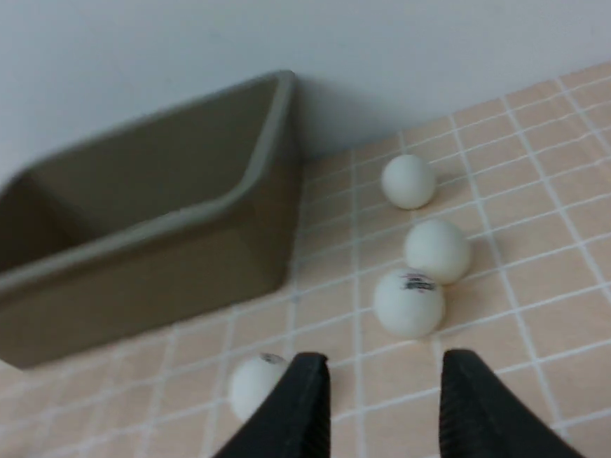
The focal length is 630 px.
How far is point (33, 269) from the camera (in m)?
0.42
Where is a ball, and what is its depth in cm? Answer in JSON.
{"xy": [408, 177], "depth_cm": 45.5}
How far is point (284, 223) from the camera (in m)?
0.49
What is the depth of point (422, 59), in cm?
55.9
